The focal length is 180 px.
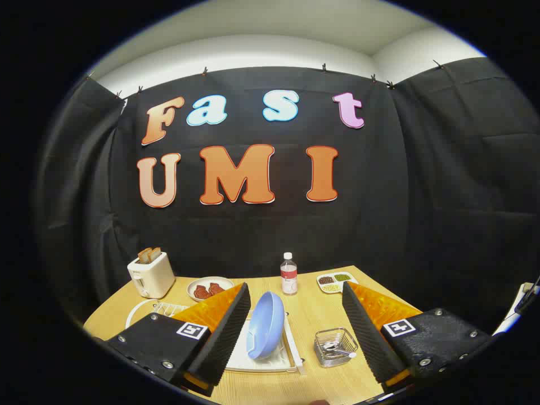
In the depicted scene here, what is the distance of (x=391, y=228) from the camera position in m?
0.813

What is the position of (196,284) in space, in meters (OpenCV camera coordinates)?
(-0.313, 0.372, 0.638)

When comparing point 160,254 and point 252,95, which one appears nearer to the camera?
point 160,254

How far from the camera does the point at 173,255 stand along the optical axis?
810 millimetres

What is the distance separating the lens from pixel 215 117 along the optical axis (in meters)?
0.787

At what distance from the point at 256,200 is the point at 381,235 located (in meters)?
0.665

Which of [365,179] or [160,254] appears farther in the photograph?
[365,179]

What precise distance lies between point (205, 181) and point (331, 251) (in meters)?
0.701

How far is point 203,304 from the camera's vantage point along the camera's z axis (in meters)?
0.096

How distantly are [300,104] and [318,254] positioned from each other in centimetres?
85.6

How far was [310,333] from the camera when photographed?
14.03 inches

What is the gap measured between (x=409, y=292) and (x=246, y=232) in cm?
101.1

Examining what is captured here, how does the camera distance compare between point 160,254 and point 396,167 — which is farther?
point 396,167

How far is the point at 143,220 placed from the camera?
0.802 meters

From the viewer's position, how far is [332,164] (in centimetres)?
81.2

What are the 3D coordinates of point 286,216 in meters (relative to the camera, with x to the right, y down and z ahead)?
(0.073, 0.073, 0.813)

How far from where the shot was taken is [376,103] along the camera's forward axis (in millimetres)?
813

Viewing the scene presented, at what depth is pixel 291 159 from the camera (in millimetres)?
803

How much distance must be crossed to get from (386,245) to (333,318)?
61.3 cm

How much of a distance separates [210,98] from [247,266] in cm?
98.7

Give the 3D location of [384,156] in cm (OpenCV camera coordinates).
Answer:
(59.6, -29.4, 81.3)
